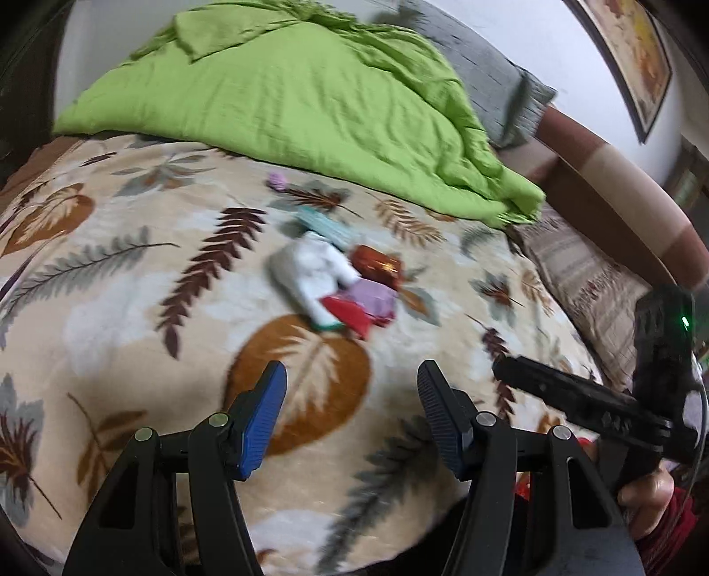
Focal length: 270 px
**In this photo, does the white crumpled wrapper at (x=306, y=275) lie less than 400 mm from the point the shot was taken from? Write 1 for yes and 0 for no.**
1

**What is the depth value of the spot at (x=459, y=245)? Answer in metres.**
0.530

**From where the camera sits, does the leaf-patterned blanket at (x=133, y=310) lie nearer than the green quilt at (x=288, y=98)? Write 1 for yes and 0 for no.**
1

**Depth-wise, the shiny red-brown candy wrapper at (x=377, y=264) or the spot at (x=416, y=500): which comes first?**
spot at (x=416, y=500)

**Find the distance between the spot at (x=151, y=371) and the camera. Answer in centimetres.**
15.8

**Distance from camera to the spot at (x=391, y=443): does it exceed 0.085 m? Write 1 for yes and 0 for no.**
1

